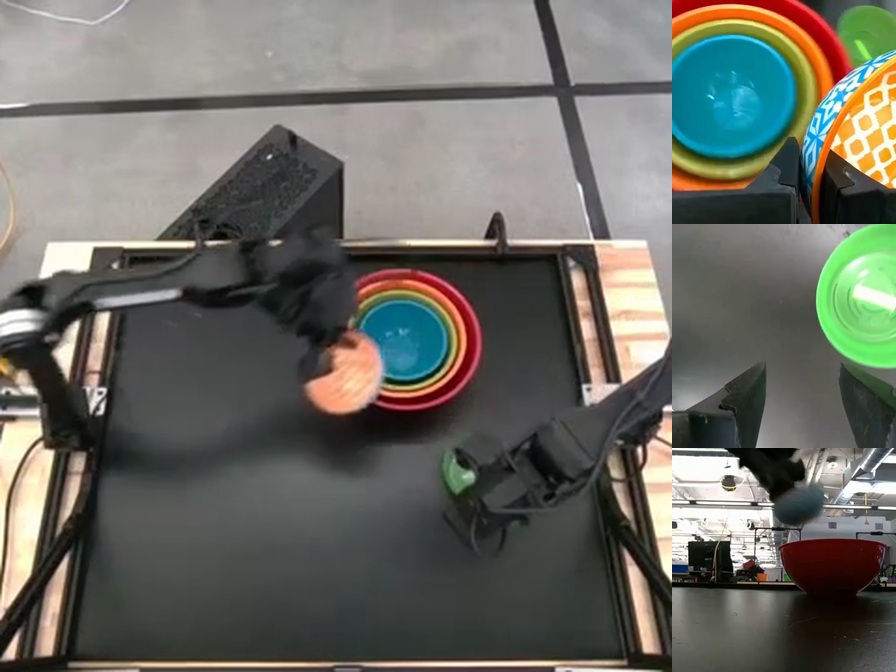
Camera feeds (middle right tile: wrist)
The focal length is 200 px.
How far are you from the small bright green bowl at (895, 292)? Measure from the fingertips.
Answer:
Something like 16.2 centimetres.
